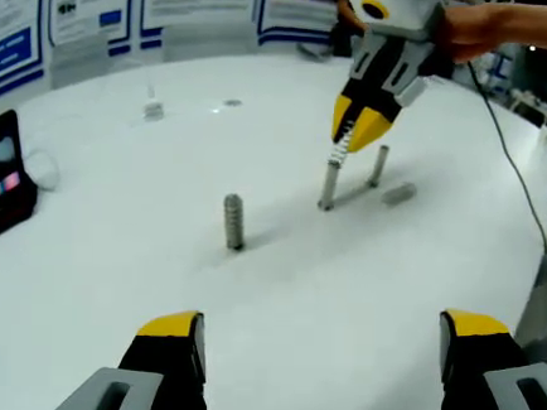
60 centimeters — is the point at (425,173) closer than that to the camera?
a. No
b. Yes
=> b.
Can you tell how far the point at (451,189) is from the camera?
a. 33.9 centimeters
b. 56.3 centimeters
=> a.
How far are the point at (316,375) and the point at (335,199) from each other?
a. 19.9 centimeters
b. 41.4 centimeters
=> a.
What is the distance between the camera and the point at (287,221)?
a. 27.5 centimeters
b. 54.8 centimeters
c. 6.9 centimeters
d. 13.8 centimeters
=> a.
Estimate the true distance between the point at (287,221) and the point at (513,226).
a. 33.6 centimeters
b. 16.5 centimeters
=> a.
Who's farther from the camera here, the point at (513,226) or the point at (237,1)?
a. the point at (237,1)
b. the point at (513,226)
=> a.
